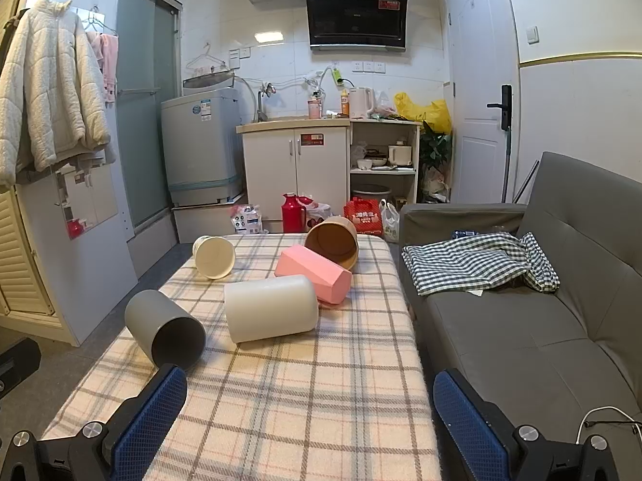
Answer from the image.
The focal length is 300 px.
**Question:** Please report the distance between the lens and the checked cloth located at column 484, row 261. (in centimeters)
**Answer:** 85 centimeters

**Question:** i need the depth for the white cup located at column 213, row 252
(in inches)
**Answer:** 19 inches

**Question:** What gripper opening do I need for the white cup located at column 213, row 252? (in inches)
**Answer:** 3 inches

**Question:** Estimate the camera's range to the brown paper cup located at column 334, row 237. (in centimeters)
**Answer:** 52 centimeters

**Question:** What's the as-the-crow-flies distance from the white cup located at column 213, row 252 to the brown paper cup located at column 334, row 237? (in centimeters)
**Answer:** 21 centimeters

